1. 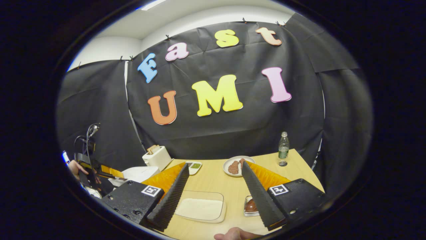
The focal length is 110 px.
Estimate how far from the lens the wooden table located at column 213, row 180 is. approx. 20.6 in
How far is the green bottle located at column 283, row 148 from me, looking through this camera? approx. 17.6 in
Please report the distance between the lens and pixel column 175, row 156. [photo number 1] approx. 36.7 in
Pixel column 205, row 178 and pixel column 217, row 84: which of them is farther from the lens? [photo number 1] pixel column 217, row 84
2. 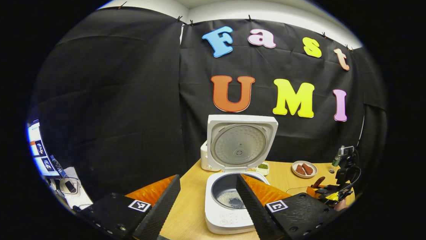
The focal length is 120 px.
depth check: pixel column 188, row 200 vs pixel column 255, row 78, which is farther pixel column 255, row 78
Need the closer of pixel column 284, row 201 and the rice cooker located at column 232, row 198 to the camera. pixel column 284, row 201
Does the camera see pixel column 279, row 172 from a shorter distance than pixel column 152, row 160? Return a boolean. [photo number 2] true
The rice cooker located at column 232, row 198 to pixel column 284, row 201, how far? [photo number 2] approx. 15.9 in
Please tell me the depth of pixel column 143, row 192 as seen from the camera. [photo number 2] approx. 3.2 in
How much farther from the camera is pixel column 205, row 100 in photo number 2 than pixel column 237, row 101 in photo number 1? 5.3 in
